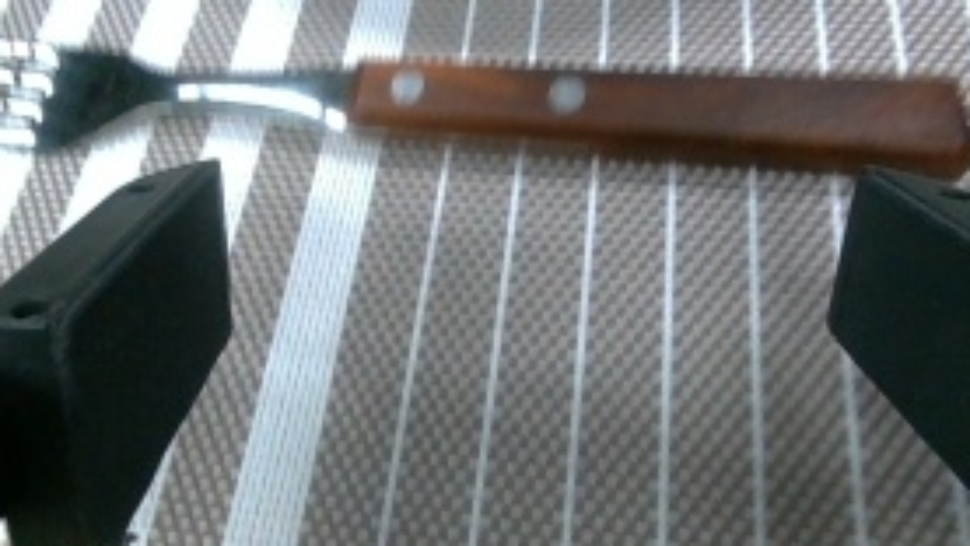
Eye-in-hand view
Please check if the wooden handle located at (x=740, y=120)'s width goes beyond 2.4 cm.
No.
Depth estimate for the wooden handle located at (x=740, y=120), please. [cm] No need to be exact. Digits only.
12
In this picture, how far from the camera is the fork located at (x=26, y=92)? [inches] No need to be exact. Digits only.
6
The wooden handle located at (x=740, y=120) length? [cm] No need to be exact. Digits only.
10
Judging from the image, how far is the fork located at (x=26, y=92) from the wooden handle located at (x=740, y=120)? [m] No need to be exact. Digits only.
0.14
